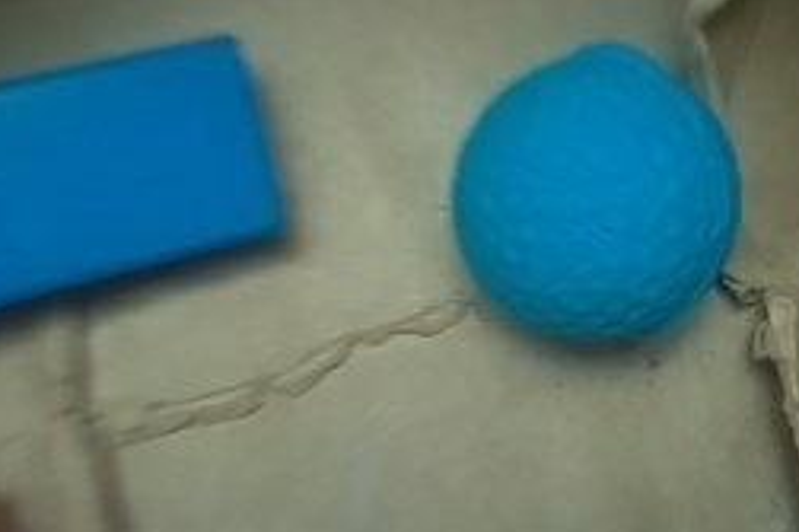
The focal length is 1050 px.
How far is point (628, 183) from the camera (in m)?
0.14
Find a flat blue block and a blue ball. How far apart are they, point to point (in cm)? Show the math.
Flat blue block: at (36, 189), depth ≈ 14.4 cm
Blue ball: at (596, 195), depth ≈ 13.6 cm
Difference across the image ≈ 7.6 cm
Depth difference = 14.4 - 13.6 = 0.8 cm
Distance = sqrt(difference across the image^2 + depth difference^2) = sqrt(7.6^2 + 0.8^2) = 7.6 cm
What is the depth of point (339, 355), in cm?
16.3
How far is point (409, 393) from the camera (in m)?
0.16
